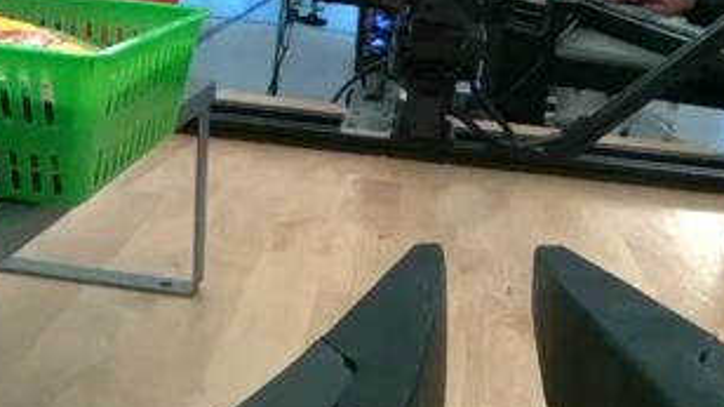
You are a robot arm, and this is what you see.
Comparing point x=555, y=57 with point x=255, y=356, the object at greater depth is point x=555, y=57.
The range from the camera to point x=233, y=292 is 49.3 cm.
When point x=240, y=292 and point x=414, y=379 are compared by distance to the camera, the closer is point x=414, y=379.
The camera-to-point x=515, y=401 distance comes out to 41.3 cm.
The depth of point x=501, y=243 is 59.4 cm.
